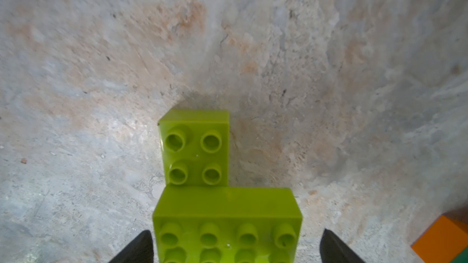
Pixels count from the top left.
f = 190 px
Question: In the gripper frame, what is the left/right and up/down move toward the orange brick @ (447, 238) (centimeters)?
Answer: Right: 14.1 cm / down: 2.9 cm.

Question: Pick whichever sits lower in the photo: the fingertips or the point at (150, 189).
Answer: The fingertips.

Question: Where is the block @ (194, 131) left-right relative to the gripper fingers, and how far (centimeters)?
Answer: Left: 1.9 cm.

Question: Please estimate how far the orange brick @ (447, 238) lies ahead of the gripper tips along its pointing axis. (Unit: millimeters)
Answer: 21 mm.

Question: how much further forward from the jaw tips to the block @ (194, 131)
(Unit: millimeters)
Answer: 12 mm.

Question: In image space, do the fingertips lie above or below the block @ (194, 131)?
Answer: Below.

